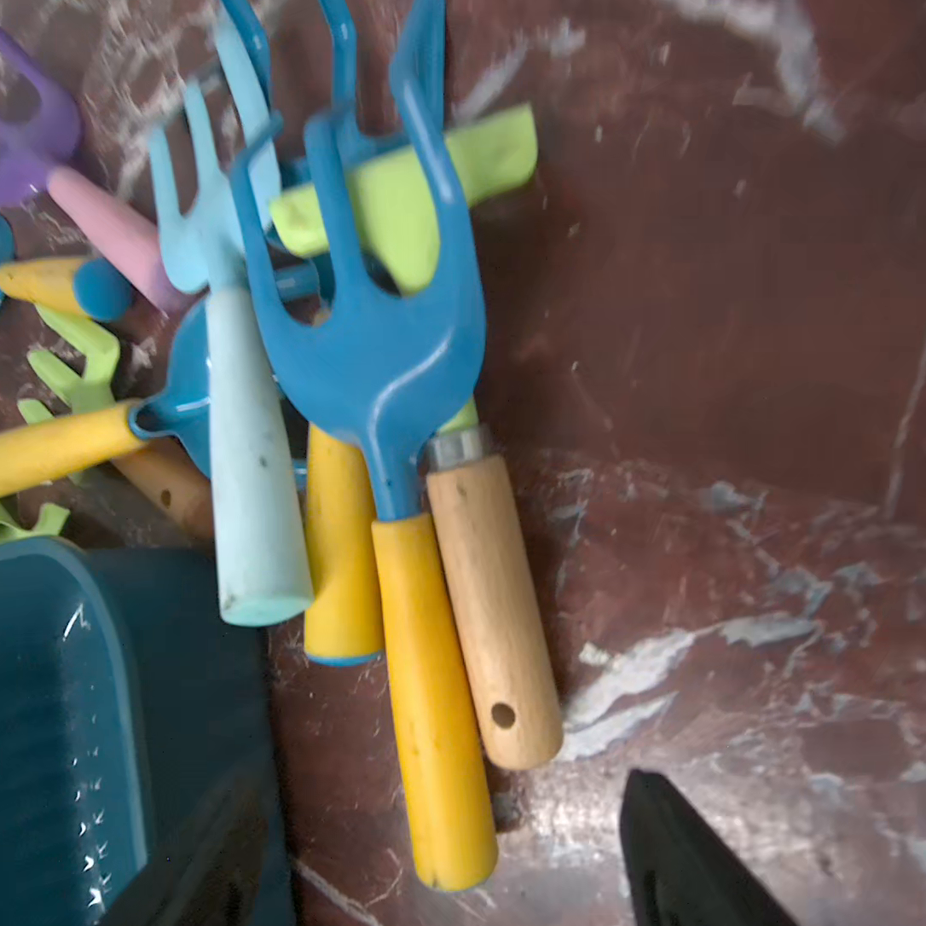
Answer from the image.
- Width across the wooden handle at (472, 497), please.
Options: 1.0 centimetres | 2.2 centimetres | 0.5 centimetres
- 2.2 centimetres
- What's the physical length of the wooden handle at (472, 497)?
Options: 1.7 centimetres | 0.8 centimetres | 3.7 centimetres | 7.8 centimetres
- 7.8 centimetres
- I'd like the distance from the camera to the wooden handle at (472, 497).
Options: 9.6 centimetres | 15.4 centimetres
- 15.4 centimetres
